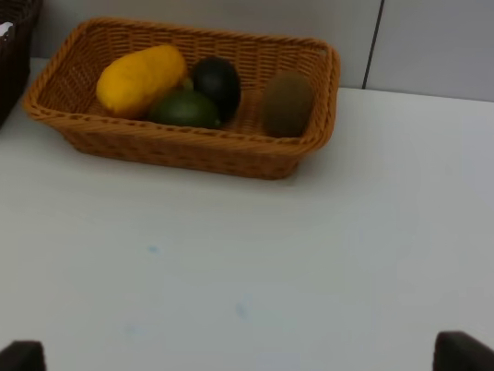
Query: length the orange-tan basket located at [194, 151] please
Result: about 29.9 cm
